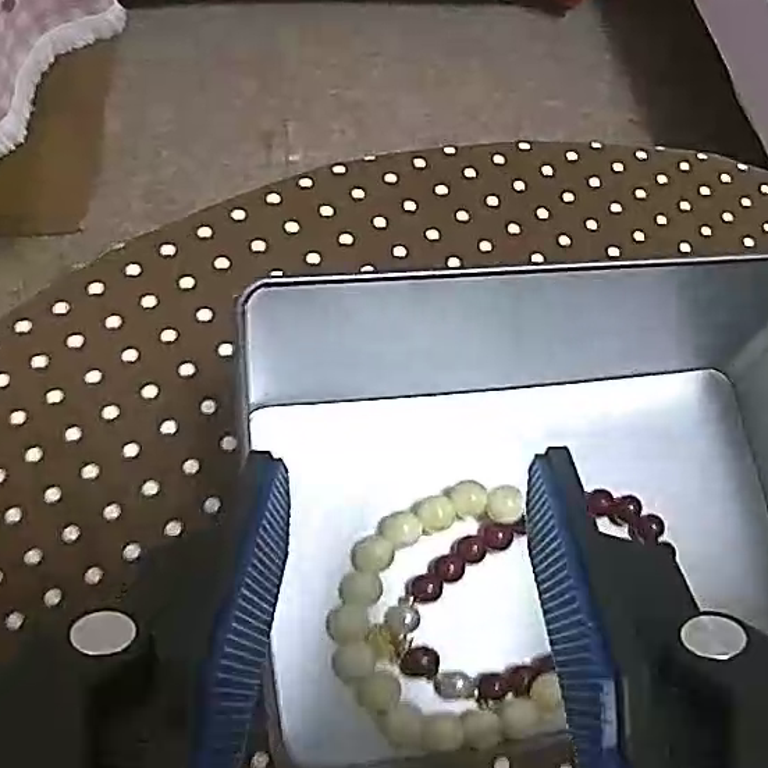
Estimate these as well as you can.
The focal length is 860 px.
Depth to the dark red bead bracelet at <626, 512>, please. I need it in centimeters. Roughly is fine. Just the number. 22
